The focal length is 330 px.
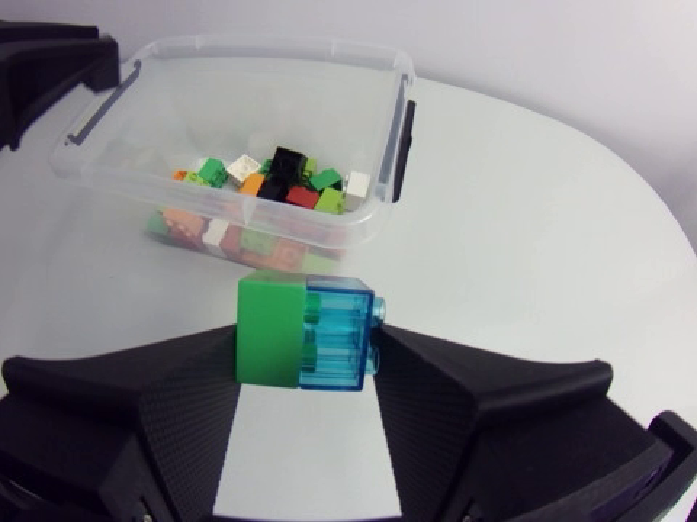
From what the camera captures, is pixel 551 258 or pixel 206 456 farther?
pixel 551 258

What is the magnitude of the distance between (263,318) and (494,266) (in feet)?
1.034

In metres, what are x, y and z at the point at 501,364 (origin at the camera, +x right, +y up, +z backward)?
(0.037, -0.025, -0.071)

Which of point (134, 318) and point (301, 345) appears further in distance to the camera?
point (134, 318)

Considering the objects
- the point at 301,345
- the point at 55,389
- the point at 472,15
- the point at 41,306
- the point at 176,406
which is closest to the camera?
the point at 55,389

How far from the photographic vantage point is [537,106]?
0.488 metres

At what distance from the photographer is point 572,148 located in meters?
0.450

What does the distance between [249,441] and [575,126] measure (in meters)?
0.721

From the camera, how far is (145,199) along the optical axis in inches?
7.08

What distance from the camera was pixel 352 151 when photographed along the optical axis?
0.337 m

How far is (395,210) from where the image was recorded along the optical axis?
0.378m

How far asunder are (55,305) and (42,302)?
0.105 feet

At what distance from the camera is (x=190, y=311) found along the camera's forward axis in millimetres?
318

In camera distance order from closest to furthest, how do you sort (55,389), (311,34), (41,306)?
(55,389)
(41,306)
(311,34)

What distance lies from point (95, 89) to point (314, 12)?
0.452 metres

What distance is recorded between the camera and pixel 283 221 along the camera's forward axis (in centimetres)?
16.8

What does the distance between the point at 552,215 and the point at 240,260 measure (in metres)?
0.401

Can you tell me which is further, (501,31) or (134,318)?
(501,31)

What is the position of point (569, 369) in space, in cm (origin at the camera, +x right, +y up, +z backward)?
(5.0, -2.5, -5.9)

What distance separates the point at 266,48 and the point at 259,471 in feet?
1.300

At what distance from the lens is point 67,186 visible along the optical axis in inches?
15.02

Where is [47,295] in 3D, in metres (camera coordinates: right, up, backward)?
(-0.404, -0.054, -0.307)

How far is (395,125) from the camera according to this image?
0.216 m
